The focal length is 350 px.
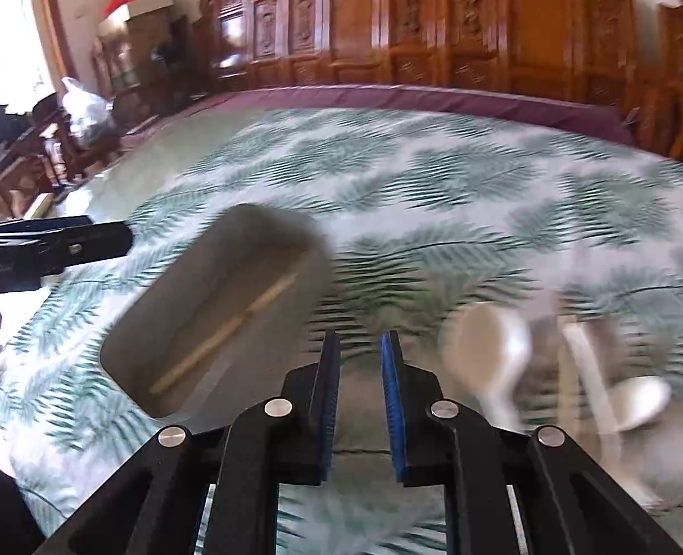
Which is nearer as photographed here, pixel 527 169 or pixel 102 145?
pixel 527 169

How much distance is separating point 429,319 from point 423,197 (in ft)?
0.564

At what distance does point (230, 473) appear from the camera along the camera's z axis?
0.057 metres

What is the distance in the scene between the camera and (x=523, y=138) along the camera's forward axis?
1.494ft

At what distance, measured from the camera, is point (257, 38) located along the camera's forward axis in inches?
51.58

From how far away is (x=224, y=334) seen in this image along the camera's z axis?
28.3 centimetres

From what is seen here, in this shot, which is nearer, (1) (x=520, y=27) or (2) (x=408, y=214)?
(2) (x=408, y=214)

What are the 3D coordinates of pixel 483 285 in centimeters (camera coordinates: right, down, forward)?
(11.8, 0.8, 27.3)

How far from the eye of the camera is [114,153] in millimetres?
1421

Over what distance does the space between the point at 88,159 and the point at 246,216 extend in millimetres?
1613

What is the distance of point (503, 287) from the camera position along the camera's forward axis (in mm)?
268

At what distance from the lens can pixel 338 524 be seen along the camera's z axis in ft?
0.543

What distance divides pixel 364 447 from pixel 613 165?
1.642ft

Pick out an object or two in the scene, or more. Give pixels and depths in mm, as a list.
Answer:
- tray (183,305): 296 mm
- blurred spoons (492,344): 217 mm

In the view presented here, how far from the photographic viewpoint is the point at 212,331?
287 millimetres

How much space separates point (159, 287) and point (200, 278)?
48 mm

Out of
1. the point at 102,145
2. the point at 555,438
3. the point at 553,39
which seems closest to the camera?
the point at 555,438

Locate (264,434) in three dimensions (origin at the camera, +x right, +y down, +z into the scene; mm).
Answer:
(-17, 34, 69)
